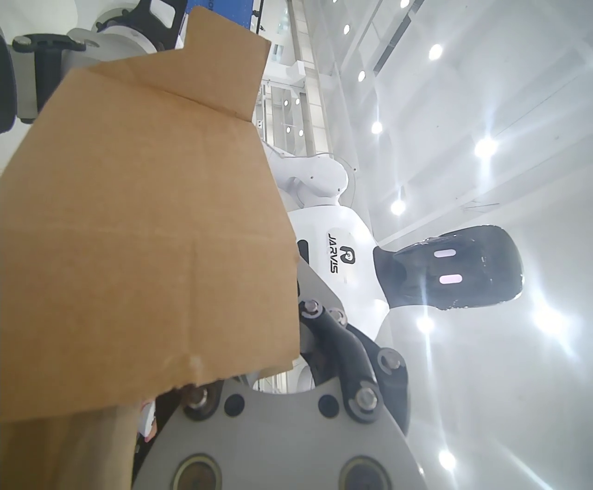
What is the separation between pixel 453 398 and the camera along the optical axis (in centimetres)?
340.0

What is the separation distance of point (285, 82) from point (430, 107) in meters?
3.832

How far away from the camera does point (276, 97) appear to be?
6270 millimetres

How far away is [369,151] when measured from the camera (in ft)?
16.573

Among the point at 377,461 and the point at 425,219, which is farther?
the point at 425,219

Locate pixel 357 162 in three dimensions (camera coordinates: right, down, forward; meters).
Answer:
(1.803, -2.106, 5.313)

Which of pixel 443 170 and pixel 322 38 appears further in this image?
pixel 322 38

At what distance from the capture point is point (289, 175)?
52.9 centimetres

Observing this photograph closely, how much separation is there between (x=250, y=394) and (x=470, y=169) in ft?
16.058

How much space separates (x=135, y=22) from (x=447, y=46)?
5695 mm

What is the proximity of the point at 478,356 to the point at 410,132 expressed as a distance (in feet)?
13.465

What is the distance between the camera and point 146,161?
2.52 inches

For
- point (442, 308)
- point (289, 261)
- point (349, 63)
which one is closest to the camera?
point (289, 261)

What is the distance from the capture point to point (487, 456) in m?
2.808

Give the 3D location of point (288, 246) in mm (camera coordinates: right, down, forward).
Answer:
(2, -1, 73)

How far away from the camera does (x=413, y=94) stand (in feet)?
13.711

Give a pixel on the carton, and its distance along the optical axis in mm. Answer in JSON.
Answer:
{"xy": [139, 231], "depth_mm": 54}

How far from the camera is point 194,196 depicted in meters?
0.065
